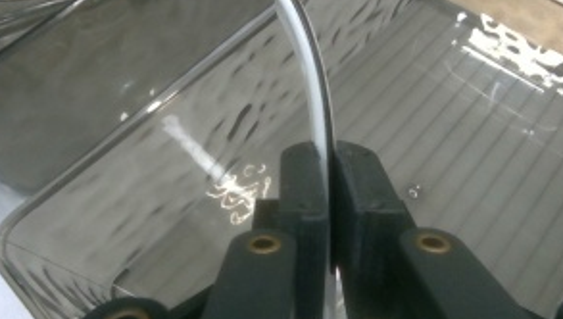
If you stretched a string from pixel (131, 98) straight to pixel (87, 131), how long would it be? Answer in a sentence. In the real scene, pixel (131, 98) and pixel (87, 131) are separated by 2.7 cm, point to point.
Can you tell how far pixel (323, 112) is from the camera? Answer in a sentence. The camera sees pixel (323, 112) at a depth of 8.2 cm.
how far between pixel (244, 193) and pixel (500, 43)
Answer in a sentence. The straight-line distance between pixel (244, 193) and pixel (500, 43) is 17.3 cm.
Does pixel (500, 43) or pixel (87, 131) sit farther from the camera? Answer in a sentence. Of pixel (500, 43) and pixel (87, 131), the more distant from the viewpoint is pixel (500, 43).
